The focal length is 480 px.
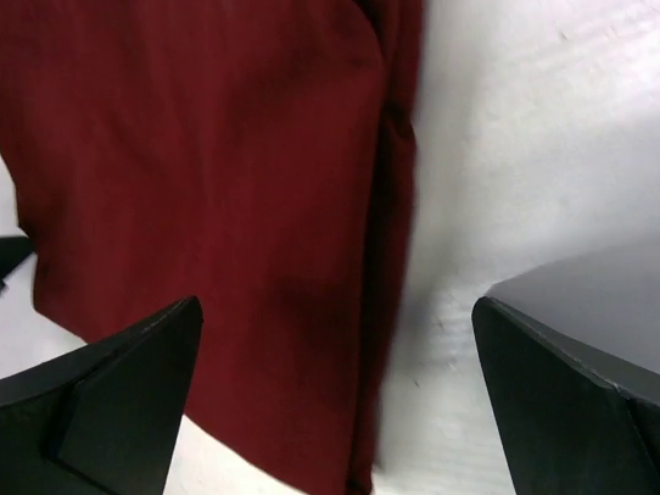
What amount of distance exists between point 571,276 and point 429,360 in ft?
0.190

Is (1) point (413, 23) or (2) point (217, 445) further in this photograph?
(2) point (217, 445)

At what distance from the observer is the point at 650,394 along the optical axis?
7.4 cm

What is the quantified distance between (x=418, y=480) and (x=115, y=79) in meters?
0.203

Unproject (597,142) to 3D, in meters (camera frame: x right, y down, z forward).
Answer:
(0.069, -0.027, 0.121)

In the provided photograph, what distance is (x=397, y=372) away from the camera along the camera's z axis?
0.583ft

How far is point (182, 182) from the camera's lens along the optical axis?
0.651 ft

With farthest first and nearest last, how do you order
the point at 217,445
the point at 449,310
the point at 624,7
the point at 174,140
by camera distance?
1. the point at 217,445
2. the point at 174,140
3. the point at 449,310
4. the point at 624,7

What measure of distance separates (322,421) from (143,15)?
0.525 ft

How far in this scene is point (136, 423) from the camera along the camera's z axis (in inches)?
4.08

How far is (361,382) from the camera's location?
16.9 centimetres

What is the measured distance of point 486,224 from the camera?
0.144m

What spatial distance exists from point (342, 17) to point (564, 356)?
0.091 meters

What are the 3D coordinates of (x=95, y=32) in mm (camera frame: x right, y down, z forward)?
(-94, -87, 194)

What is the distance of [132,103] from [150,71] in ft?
0.064

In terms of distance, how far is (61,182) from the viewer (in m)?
0.249

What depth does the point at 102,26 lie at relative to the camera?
0.629 ft

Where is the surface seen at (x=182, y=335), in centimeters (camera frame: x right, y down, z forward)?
(-4.0, 2.4, 13.2)

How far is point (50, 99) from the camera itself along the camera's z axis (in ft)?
0.741

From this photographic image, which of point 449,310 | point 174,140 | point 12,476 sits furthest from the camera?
point 174,140

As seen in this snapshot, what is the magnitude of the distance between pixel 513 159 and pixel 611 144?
0.025 metres

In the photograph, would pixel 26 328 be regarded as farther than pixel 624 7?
Yes

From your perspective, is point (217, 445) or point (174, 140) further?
point (217, 445)
